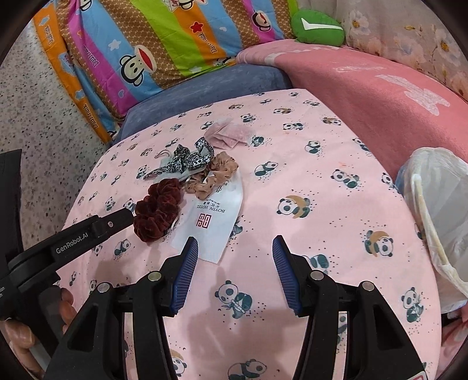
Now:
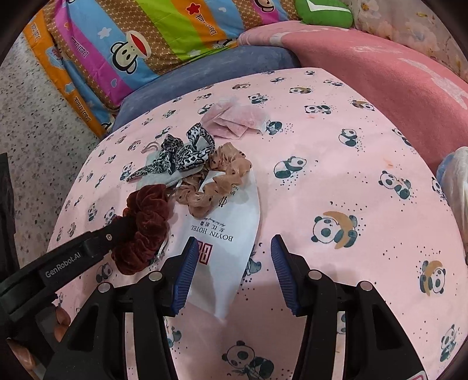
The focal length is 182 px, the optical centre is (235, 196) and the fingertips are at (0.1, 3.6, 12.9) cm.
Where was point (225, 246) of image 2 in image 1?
[219, 216]
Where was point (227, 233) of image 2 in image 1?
[221, 208]
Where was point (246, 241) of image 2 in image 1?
[233, 214]
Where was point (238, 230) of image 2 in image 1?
[228, 207]
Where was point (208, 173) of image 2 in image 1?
[209, 172]
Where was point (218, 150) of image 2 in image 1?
[216, 157]
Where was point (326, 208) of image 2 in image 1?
[288, 193]
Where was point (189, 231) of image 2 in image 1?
[195, 209]
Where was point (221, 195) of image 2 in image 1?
[218, 184]
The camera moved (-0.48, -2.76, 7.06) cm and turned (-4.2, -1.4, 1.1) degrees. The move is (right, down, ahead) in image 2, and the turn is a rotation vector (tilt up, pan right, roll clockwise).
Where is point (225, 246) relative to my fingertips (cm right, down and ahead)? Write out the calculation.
Match in image 1: (219, 216)
Lens distortion: small
Corrected for the turn = (219, 216) rotated by (4.2, 1.4, -1.1) degrees = (224, 203)
Shift in y = 203 - 246 = -43 px
Pixels from centre = 203 - 196 = 7 px
Depth = (focal length · move down - pixels from centre · move ahead) / shift = (182 · (-2.76) - 7 · 7.06) / (-43) = (-502.32 - 49.42) / (-43) = -551.74 / (-43) = 12.8 cm
Right of the camera = (x - centre x) · depth / focal length = (225 - 235) · 12.8 / 182 = -0.7 cm
Down from the camera = (y - centre y) · depth / focal length = (246 - 196) · 12.8 / 182 = 3.5 cm
From the fingertips = (right, down, depth) - fingertips = (-0.7, 3.5, 12.8) - (0.1, 3.6, 12.9) = (-0.8, -0.1, -0.1) cm
Between the fingers? yes
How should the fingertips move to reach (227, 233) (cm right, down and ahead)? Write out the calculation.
Match in image 1: (221, 208)
Lens distortion: small
Corrected for the turn = (221, 208) rotated by (4.2, 1.4, -1.1) degrees = (226, 195)
Shift in y = 195 - 233 = -38 px
Pixels from centre = 195 - 196 = -1 px
Depth = (focal length · move down - pixels from centre · move ahead) / shift = (182 · (-2.76) - (-1) · 7.06) / (-38) = (-502.32 - (-7.06)) / (-38) = -495.26 / (-38) = 13.0 cm
Right of the camera = (x - centre x) · depth / focal length = (227 - 235) · 13.0 / 182 = -0.6 cm
Down from the camera = (y - centre y) · depth / focal length = (233 - 196) · 13.0 / 182 = 2.6 cm
From the fingertips = (right, down, depth) - fingertips = (-0.6, 2.6, 13.0) - (0.1, 3.6, 12.9) = (-0.7, -1.0, 0.1) cm
Between the fingers? yes
